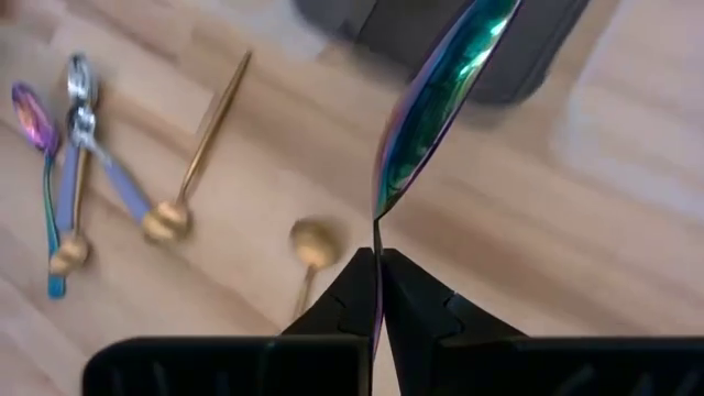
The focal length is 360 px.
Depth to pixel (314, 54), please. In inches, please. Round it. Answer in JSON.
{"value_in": 11}
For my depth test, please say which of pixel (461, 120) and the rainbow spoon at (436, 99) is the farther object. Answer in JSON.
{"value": "pixel (461, 120)"}
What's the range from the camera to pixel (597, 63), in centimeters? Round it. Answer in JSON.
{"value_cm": 23}
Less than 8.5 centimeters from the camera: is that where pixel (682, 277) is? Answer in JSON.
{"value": false}
